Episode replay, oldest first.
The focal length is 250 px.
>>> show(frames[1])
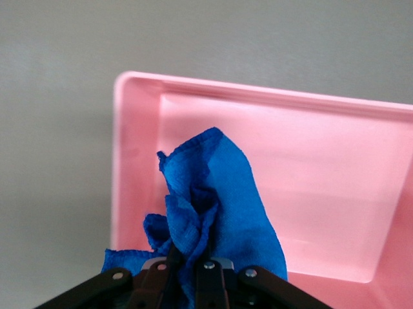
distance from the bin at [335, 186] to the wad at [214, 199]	22.8 centimeters
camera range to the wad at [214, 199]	13.6 centimeters
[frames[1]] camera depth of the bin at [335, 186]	30.4 centimeters
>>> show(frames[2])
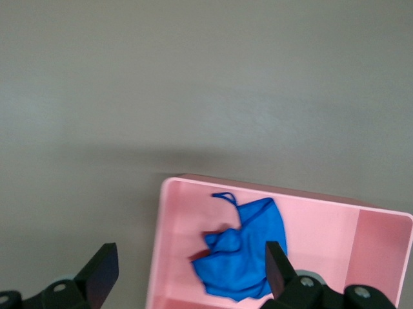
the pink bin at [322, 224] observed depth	41.6 centimeters
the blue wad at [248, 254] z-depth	38.7 centimeters
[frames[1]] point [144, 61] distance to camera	29.4 centimeters
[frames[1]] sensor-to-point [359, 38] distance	26.9 centimeters
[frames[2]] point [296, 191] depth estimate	38.8 centimeters
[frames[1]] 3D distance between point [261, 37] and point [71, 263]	40.7 centimeters
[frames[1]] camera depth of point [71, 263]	37.1 centimeters
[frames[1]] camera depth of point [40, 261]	37.5 centimeters
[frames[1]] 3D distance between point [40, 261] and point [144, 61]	33.6 centimeters
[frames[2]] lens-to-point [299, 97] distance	40.5 centimeters
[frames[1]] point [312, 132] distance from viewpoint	29.2 centimeters
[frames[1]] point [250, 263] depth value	12.8 centimeters
